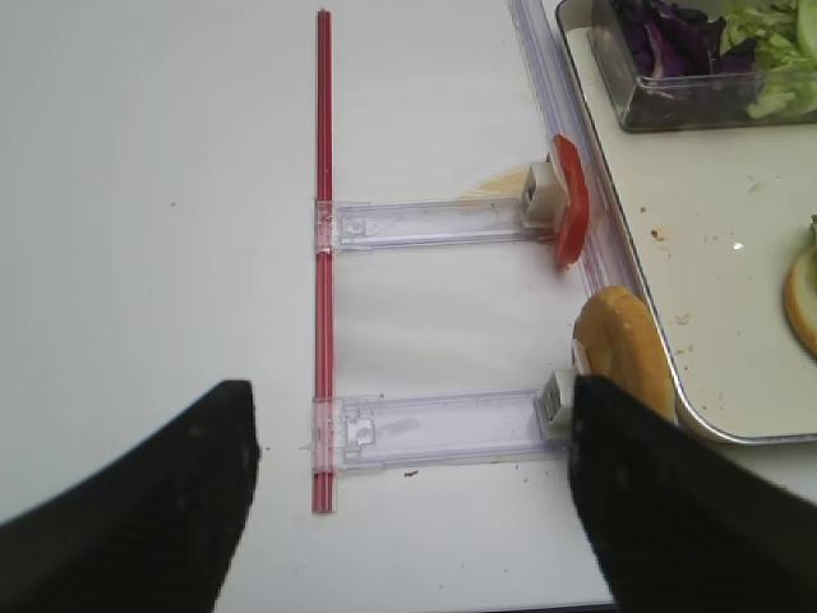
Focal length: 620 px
[INFO] lateral correction for the tray @ column 716, row 203: 20 centimetres right
[INFO] fingertip-to-tomato slice distance: 25 centimetres
[INFO] depth of the tray @ column 716, row 203: 41 centimetres
